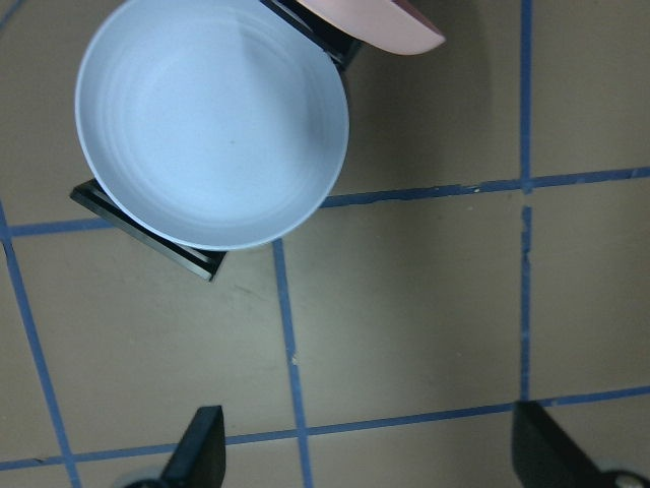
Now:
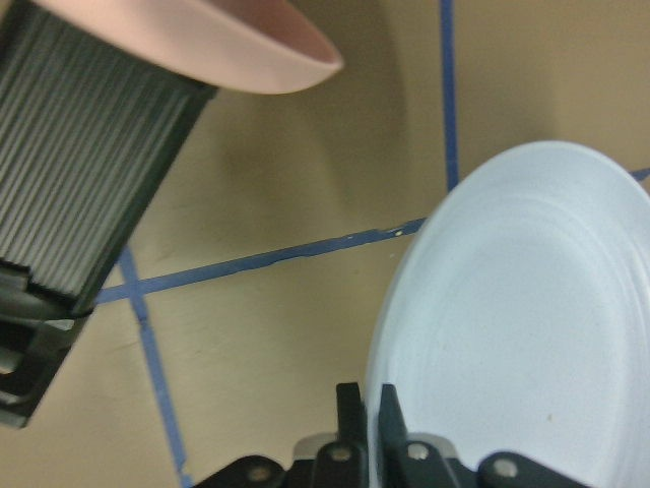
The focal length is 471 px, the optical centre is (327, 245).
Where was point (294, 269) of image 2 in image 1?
[390, 209]
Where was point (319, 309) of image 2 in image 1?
[405, 244]
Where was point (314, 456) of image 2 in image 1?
on the gripper
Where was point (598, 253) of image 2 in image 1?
out of view
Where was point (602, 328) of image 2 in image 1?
out of view
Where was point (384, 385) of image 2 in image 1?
on the gripper
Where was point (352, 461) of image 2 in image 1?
on the gripper
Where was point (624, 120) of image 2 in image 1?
out of view
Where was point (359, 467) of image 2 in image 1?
on the gripper
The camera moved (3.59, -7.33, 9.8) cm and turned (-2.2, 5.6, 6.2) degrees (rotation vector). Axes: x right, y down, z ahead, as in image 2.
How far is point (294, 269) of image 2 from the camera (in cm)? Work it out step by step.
Same point in image 1: (390, 209)
Lens distortion: small
Corrected for the turn = (390, 209) rotated by (2.2, -5.6, -6.2) degrees = (339, 187)
Disparity in y = 187 - 269 = -82 px
Pixels from centre = 187 - 245 = -58 px
Depth = (focal length * move down - pixels from centre * move ahead) / disparity = (471 * (-7.33) - (-58) * 9.8) / (-82) = (-3452.43 - (-568.4)) / (-82) = -2884.03 / (-82) = 35.2 cm
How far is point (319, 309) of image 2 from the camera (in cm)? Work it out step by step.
Same point in image 1: (405, 244)
Lens distortion: small
Corrected for the turn = (405, 244) rotated by (2.2, -5.6, -6.2) degrees = (357, 220)
Disparity in y = 220 - 309 = -89 px
Pixels from centre = 220 - 245 = -25 px
Depth = (focal length * move down - pixels from centre * move ahead) / disparity = (471 * (-7.33) - (-25) * 9.8) / (-89) = (-3452.43 - (-245)) / (-89) = -3207.43 / (-89) = 36.0 cm
